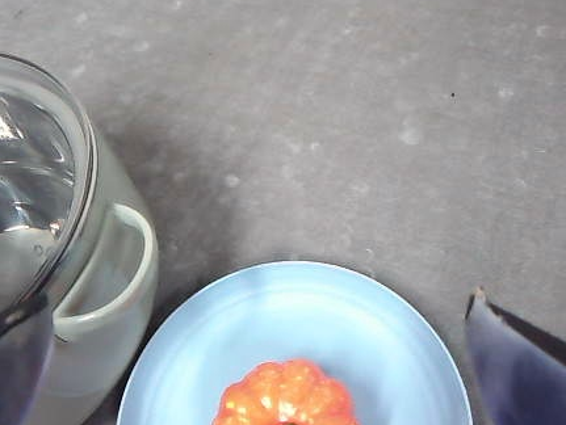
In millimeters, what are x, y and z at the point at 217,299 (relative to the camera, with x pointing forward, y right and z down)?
(390, -43, 58)

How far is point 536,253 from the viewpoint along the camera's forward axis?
0.403m

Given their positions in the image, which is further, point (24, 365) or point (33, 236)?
point (33, 236)

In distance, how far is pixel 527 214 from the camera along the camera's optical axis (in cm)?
42.1

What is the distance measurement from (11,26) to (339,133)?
0.378 metres

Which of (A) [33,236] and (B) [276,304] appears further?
(A) [33,236]

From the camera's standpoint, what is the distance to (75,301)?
0.287 meters

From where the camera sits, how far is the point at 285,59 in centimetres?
53.6

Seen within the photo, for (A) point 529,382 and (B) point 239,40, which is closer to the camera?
(A) point 529,382

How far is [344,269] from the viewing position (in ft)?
1.257

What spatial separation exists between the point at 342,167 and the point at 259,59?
0.147 metres

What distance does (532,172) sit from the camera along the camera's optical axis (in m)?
0.439

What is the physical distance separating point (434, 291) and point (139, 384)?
0.198 m

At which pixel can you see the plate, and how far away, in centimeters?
(395, 341), 37.3 centimeters

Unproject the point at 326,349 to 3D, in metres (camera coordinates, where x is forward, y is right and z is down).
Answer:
(0.381, 0.027, 0.087)

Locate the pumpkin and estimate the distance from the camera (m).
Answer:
[285, 408], 0.308 m

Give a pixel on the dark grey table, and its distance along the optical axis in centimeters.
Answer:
[382, 54], 52.5 centimeters

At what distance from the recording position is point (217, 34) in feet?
1.854

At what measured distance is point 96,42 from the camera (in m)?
0.580

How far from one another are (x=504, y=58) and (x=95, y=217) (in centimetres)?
37.2
